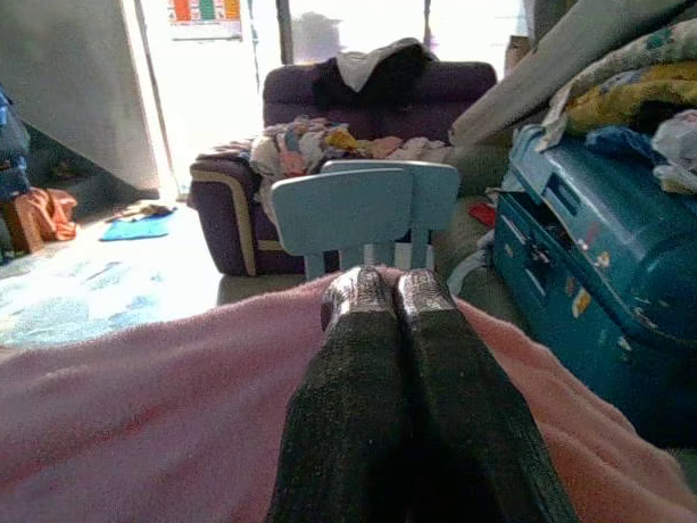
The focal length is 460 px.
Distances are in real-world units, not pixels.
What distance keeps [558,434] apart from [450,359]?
0.06 meters

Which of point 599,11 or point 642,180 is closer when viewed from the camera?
point 642,180

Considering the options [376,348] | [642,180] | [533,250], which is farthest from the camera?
[533,250]

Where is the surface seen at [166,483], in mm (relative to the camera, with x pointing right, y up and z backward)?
(-36, -44, -92)

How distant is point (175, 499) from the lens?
0.09 metres

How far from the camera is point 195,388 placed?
10.3 cm

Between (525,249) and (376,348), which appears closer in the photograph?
(376,348)

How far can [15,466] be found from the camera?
0.10 m

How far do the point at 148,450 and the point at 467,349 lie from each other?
0.07 m

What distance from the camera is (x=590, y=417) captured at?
0.12 m

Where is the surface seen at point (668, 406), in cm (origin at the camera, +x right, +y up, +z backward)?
(35.0, -15.9, -51.0)

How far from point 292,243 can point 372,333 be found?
1036 millimetres

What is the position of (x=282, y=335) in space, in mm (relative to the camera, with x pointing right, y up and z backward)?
(-15, -17, -109)

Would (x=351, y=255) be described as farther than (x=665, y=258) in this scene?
Yes

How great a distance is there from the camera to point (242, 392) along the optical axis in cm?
10.1

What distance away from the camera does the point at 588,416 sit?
121 millimetres

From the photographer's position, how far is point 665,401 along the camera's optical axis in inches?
20.06

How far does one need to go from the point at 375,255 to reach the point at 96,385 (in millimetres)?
1120

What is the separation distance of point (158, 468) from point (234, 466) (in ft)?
0.05

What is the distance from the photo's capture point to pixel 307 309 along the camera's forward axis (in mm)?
113

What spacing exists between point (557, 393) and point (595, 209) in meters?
0.58

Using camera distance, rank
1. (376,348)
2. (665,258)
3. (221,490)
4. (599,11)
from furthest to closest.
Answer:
1. (599,11)
2. (665,258)
3. (221,490)
4. (376,348)

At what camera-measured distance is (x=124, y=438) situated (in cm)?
9.9
